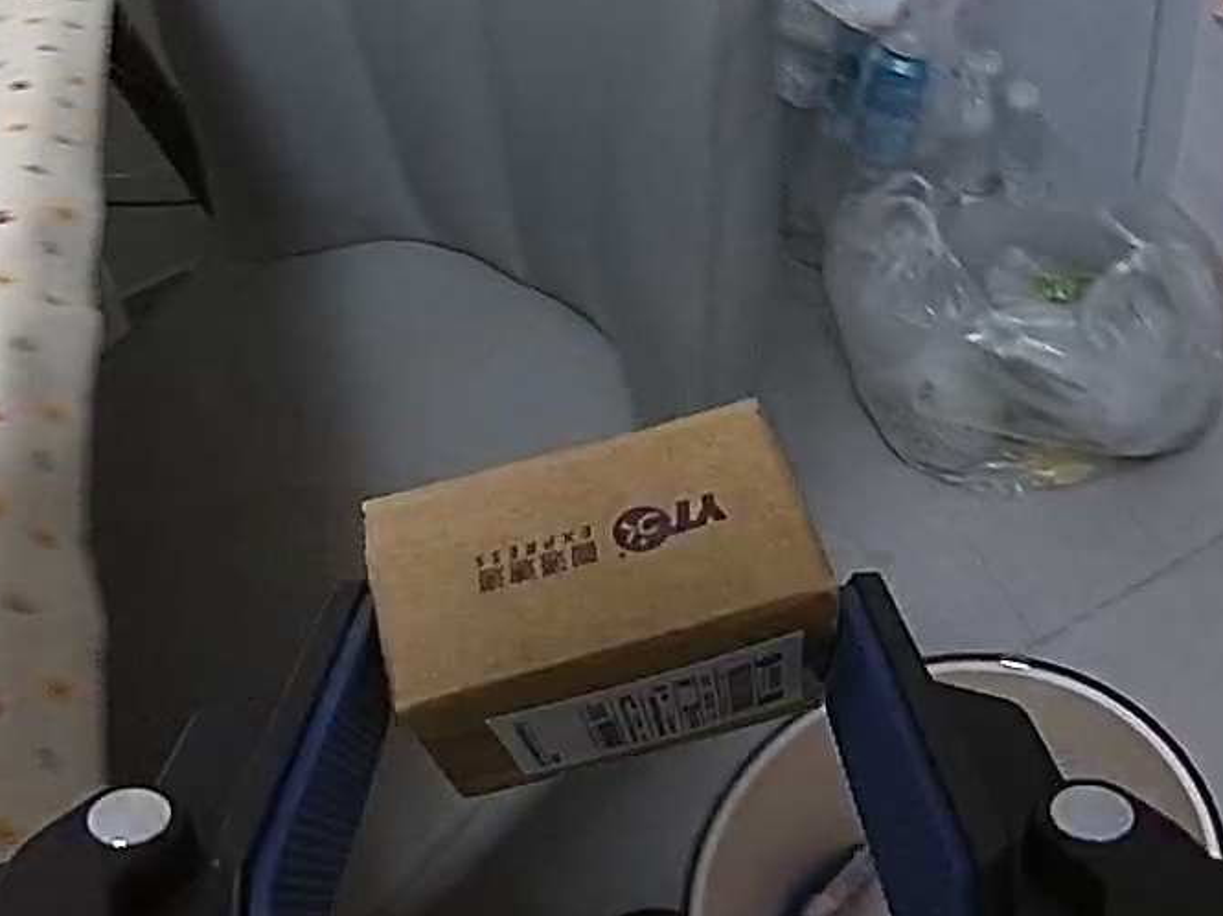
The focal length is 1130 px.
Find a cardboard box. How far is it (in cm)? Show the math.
Position in the image: (617, 596)
Edges: (385, 656), (820, 544)
Size in the image = √((820 - 385)² + (656 - 544)²) = 449 px
Actual size ≈ 4.5 cm
Depth = focal length × actual size / size in the image = 1130 × 4.5 / 449 = 11.3 cm
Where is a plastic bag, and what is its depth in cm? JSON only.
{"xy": [1025, 348], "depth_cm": 89.5}
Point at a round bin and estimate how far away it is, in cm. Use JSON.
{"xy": [780, 830], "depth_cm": 53.0}
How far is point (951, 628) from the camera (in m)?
0.922
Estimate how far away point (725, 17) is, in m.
0.369
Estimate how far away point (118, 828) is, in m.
0.072
